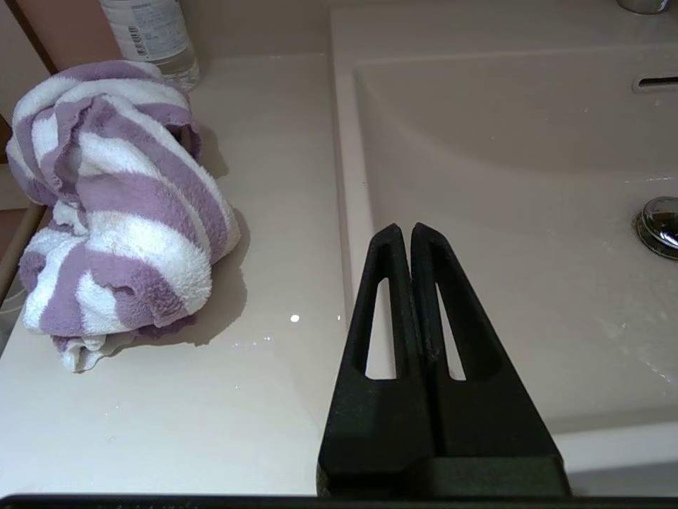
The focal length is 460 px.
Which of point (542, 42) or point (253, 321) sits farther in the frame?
point (542, 42)

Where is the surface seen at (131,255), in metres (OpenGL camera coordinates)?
(-0.111, -0.001, -0.253)

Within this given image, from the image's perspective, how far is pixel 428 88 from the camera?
41.8cm

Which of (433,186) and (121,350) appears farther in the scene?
(433,186)

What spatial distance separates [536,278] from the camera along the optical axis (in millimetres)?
351

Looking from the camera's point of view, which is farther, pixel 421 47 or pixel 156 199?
pixel 421 47

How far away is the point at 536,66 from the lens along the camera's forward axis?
15.86 inches

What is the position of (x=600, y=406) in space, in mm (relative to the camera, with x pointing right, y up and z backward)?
(168, -97, -283)

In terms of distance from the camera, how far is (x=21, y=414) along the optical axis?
26.2 cm

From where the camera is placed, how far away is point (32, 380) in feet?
0.90

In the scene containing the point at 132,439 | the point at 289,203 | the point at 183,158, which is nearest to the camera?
the point at 132,439

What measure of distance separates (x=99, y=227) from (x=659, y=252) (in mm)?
413

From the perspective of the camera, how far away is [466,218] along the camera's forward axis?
1.291 ft

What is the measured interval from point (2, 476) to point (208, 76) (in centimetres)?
40.2

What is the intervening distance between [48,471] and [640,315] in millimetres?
391

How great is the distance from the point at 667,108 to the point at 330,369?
0.40m

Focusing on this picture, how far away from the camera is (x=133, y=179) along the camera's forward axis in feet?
0.88

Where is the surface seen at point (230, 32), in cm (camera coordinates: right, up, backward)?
(-11.5, 23.7, -49.9)

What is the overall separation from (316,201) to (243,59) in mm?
248

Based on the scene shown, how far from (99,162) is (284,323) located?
5.63 inches

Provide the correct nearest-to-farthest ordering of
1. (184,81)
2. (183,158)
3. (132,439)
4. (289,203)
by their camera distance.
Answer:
(132,439)
(183,158)
(289,203)
(184,81)

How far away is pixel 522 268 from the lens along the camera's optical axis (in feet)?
1.17

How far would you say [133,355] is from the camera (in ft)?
0.93
